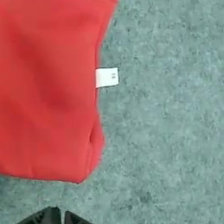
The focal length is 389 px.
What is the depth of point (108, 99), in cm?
37.0
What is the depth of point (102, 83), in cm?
27.4
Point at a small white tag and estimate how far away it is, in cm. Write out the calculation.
Position in the image: (106, 77)
Edge pixels: (95, 78), (118, 77)
Apparent size = sqrt((118 - 95)**2 + (78 - 77)**2) = 23 px
Physical size ~ 1.6 cm
Distance = focal length * physical size / apparent size = 389 * 1.6 / 23 = 27.1 cm
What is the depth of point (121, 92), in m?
0.377
